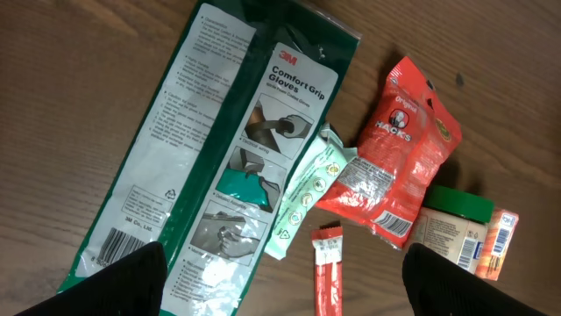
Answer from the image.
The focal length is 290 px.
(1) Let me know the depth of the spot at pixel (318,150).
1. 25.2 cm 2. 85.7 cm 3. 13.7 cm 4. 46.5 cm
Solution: 1. 25.2 cm
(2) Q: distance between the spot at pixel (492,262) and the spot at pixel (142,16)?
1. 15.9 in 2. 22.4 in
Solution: 1. 15.9 in
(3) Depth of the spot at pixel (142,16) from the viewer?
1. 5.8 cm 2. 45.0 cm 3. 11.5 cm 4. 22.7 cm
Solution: 4. 22.7 cm
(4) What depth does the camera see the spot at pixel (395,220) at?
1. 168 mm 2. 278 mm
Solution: 2. 278 mm
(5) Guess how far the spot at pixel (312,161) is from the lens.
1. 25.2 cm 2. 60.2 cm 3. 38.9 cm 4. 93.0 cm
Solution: 1. 25.2 cm
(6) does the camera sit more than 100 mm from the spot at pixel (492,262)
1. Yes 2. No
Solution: 1. Yes
